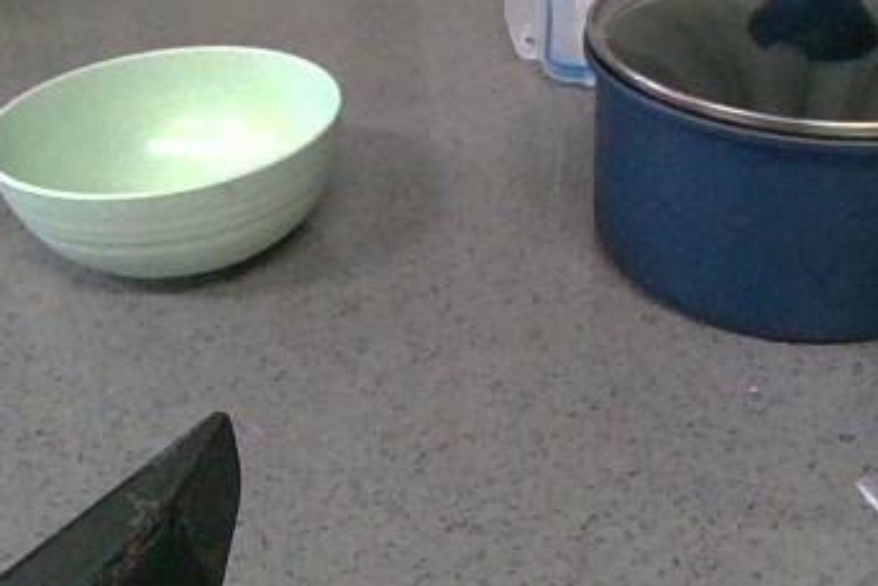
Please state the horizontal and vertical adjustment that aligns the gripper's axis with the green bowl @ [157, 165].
left: 7.2 in / down: 5.3 in
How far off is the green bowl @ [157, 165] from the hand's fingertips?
about 15.5 in
